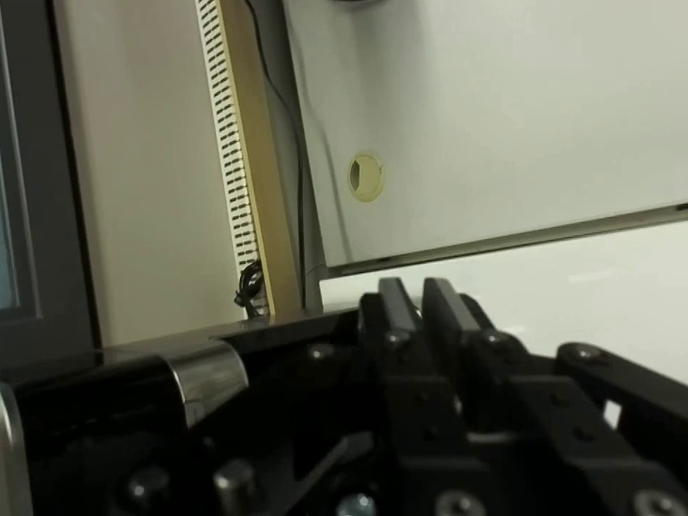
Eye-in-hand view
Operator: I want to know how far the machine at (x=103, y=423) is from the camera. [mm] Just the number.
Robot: 265
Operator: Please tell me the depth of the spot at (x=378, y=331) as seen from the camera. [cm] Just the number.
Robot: 14.2
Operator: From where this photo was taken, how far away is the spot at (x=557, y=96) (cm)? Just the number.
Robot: 56.0
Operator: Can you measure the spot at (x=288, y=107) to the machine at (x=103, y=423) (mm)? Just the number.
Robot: 653
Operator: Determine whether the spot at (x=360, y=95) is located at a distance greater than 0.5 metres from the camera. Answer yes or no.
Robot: yes
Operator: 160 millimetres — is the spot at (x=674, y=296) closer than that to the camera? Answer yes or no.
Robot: no
